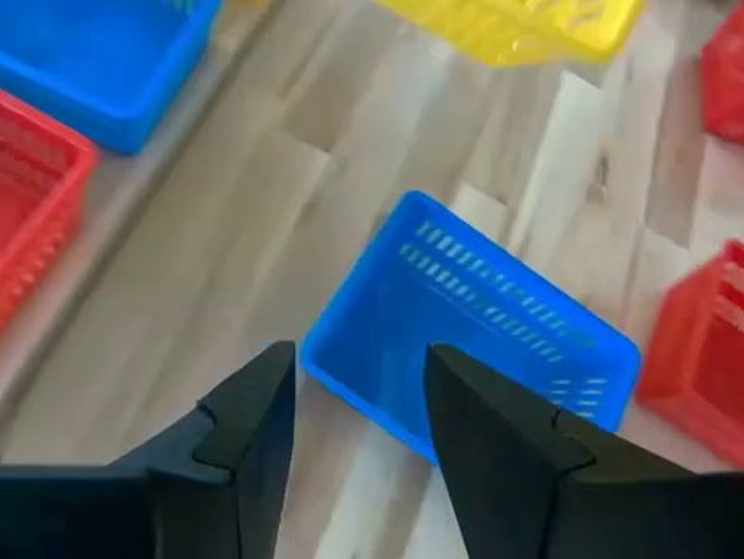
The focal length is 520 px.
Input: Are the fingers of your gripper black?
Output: Yes, both are black.
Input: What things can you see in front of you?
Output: Blue, red and yellow plastic baskets, wood-look floor
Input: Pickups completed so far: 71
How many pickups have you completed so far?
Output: I have completed 71 pickups so far.
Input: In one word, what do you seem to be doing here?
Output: Grasping
Input: To center the gripper on the loose blue basket at (x=470, y=331), go left or right?
Output: right
Input: How far should I advance the hand so its fingertips are level with the loose blue basket at (x=470, y=331)? (Unit: centimeters)
Output: 19.3
